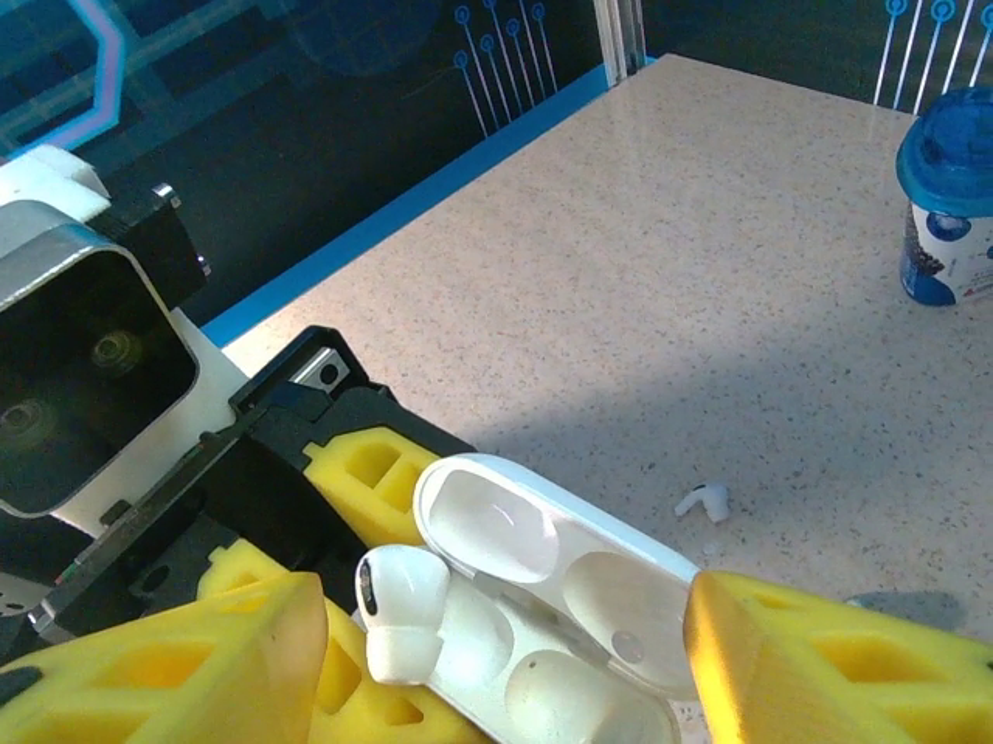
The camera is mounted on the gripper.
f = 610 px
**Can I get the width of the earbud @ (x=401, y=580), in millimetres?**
About 14 millimetres across.

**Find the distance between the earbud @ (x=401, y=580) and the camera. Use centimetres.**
That's 10.4 centimetres.

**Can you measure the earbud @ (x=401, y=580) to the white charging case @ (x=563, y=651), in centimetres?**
I'd say 3.0 centimetres.

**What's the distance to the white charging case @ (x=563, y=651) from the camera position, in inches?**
4.0 inches, roughly.

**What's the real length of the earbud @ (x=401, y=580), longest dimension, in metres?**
It measures roughly 0.022 metres.

